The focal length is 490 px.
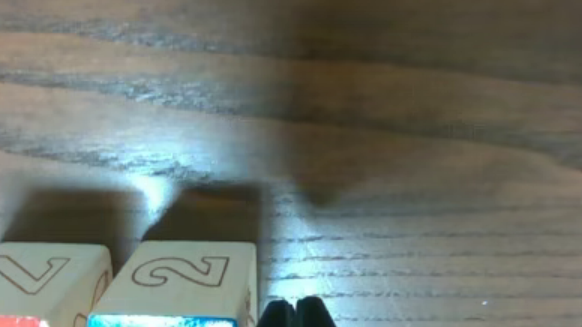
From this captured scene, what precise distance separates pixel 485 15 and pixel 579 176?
43mm

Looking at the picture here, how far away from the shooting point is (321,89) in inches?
4.22

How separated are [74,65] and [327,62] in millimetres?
57

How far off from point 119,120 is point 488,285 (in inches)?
3.82

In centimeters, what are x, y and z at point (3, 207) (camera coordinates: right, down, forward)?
(-7.2, 1.1, 12.0)

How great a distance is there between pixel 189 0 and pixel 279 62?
0.91 inches

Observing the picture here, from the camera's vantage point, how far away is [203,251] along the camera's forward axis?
115 millimetres

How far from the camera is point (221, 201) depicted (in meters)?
0.117

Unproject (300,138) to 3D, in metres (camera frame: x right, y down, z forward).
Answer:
(0.002, -0.006, 0.111)

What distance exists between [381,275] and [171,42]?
7.4cm

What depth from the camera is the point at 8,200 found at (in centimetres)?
12.0

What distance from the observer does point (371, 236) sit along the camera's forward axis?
117 mm

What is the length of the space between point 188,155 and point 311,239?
3.6 cm

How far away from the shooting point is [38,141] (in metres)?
0.115

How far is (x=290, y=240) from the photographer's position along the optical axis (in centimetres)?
11.9

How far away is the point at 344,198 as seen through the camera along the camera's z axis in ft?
0.376

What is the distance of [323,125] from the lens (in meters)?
0.110

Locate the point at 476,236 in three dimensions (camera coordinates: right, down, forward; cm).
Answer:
(4.4, 1.7, 11.6)
